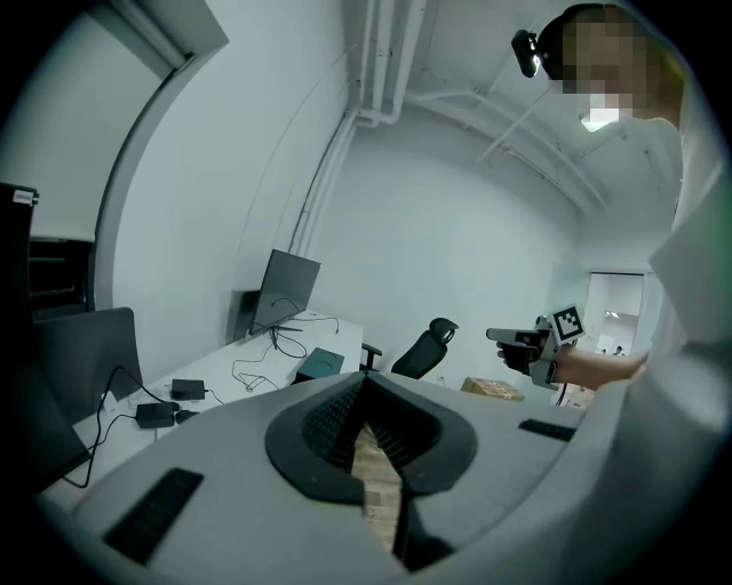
the point at (414,187) range from camera (metres) = 1.6
the point at (494,231) distance to camera (metres) = 1.7
depth of the point at (323,277) (metres) = 1.7
viewer distance to the point at (498,251) (metres) = 1.7
camera depth of the point at (504,279) (metres) = 1.7
